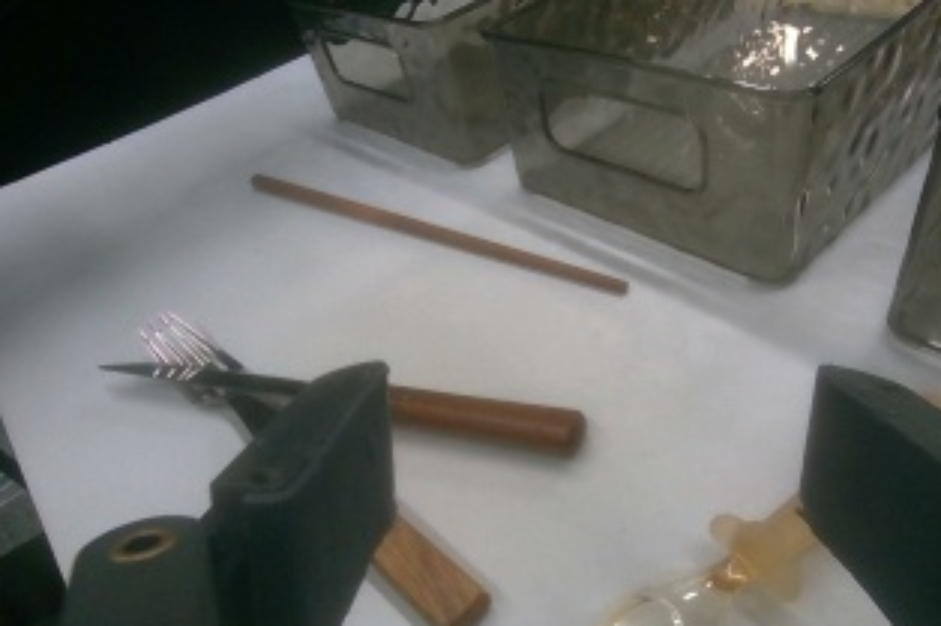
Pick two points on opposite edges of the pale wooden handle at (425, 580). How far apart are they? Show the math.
Physical size ≈ 1.5 cm
Edge pixels: (408, 598), (448, 558)
Size in the image = √((448 - 408)² + (598 - 558)²) = 57 px
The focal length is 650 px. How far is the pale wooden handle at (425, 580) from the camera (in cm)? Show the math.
Distance = focal length × physical size / size in the image = 650 × 1.5 / 57 = 17.1 cm
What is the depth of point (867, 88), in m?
0.216
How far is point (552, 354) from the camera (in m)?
0.243
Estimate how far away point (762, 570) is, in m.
0.159
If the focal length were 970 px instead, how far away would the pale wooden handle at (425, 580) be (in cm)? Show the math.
Distance = focal length × physical size / size in the image = 970 × 1.5 / 57 = 25.5 cm
